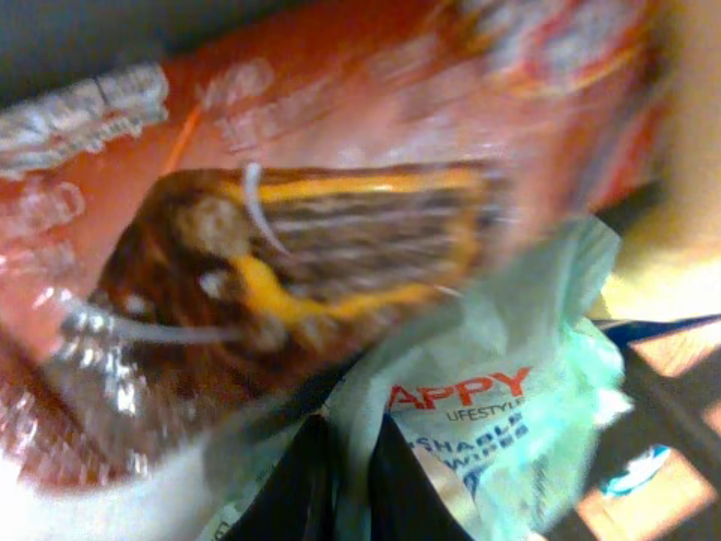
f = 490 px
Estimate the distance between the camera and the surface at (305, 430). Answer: about 8.6 centimetres
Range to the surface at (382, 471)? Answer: about 7.1 centimetres
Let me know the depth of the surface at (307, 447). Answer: about 7.9 centimetres
